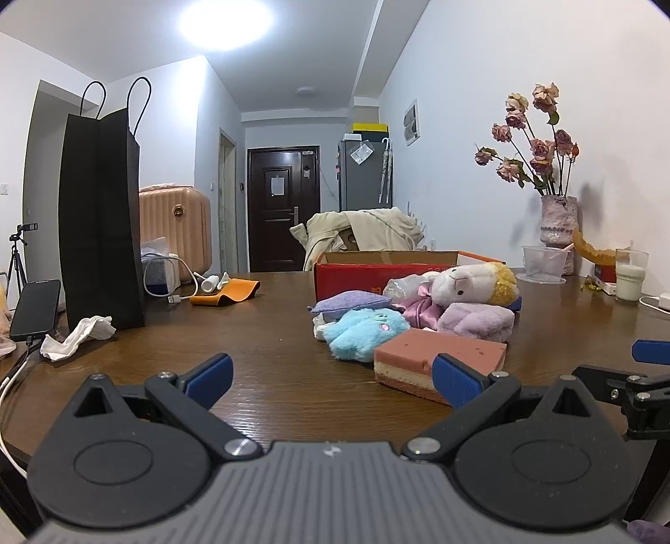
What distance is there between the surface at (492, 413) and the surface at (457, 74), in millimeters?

1956 millimeters.

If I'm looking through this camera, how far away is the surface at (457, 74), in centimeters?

143.6 centimeters.

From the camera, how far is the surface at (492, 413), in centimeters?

7.0 centimeters.

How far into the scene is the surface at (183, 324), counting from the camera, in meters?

0.413 meters.

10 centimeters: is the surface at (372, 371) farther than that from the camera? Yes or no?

Yes.

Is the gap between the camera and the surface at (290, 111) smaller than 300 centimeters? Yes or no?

No.

